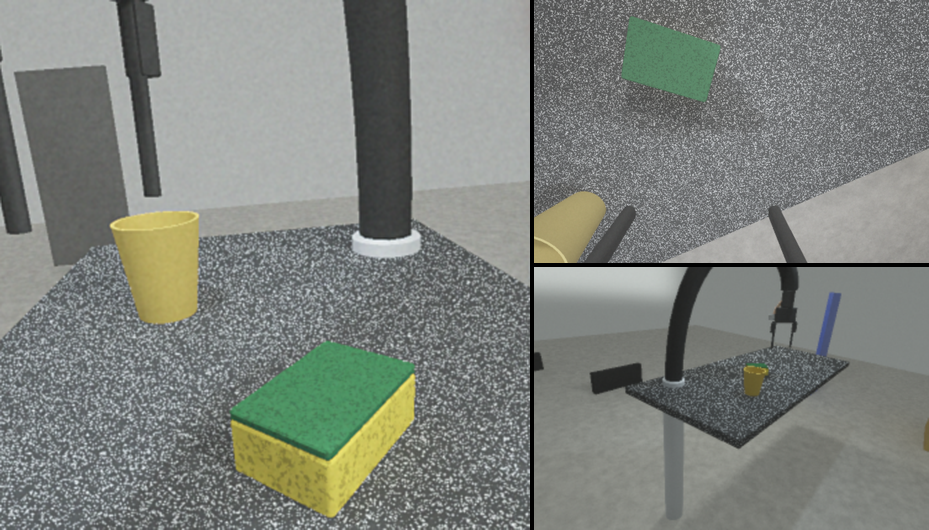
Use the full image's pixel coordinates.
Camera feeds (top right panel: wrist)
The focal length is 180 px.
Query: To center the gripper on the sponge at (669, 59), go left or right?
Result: left
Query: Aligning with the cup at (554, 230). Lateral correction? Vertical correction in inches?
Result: 6.9 left, 2.9 down
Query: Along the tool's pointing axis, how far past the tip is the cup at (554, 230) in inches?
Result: 2.4
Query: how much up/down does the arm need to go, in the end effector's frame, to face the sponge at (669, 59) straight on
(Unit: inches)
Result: 4.5 up
